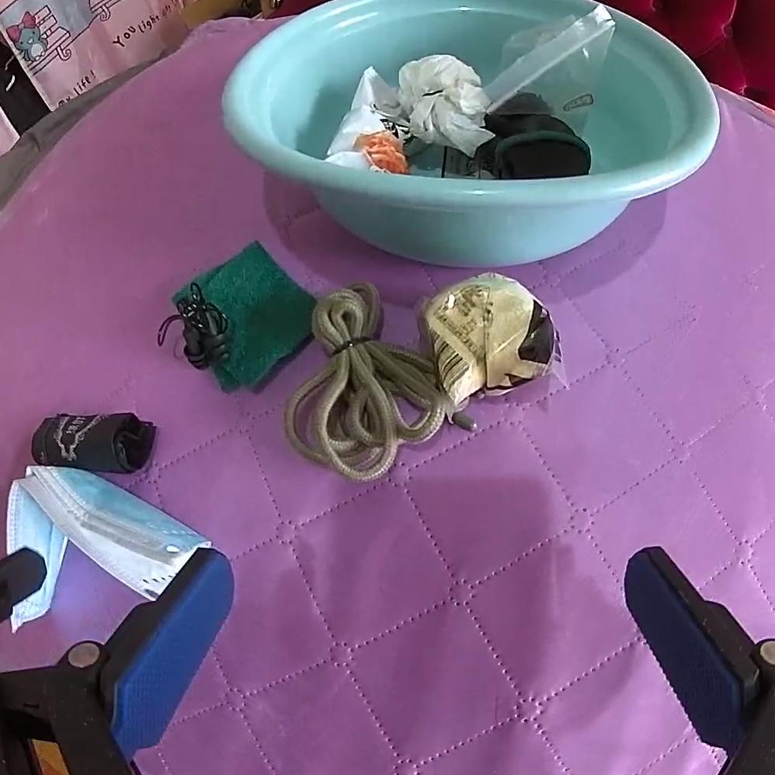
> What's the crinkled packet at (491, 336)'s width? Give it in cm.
5.3 centimetres
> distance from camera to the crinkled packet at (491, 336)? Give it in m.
0.194 metres
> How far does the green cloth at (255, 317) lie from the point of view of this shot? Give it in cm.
24.1 centimetres
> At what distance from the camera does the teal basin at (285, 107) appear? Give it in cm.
23.6 centimetres
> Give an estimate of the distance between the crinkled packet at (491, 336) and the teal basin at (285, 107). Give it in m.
0.195 metres
